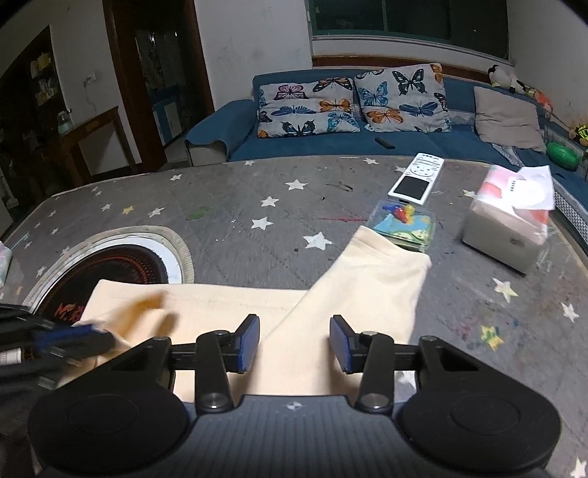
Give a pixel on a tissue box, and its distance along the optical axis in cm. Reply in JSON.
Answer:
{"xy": [507, 228], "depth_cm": 19.8}

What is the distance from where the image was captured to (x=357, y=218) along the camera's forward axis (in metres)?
0.30

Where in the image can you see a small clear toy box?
(404,224)

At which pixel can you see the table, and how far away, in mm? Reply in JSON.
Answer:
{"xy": [235, 206], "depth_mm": 345}

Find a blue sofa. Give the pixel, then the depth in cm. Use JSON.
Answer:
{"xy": [404, 143], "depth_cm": 129.4}

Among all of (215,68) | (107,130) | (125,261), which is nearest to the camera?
(125,261)

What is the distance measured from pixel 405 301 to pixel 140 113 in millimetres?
2674

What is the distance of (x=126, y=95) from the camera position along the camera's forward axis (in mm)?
1756

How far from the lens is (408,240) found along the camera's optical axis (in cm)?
23.6

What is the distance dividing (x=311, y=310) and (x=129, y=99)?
8.427ft

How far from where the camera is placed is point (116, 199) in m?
0.43

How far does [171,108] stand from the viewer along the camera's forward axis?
280.0 centimetres

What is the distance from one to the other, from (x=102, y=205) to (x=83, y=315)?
0.989ft

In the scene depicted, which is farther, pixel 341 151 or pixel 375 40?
pixel 375 40

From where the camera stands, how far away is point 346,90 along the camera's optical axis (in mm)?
1494

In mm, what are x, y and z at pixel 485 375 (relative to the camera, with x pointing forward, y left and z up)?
(56, -53, -33)

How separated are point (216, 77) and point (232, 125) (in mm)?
807

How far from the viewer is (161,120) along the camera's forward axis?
265.2 cm

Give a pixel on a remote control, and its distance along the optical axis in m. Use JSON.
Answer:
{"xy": [417, 180], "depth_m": 0.324}

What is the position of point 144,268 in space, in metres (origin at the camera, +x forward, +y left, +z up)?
(0.281, 0.171, -0.017)

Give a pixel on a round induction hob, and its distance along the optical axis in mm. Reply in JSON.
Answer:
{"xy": [110, 272], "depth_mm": 283}

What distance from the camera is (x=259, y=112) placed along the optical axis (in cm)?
156.5

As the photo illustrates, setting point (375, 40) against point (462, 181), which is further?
point (375, 40)
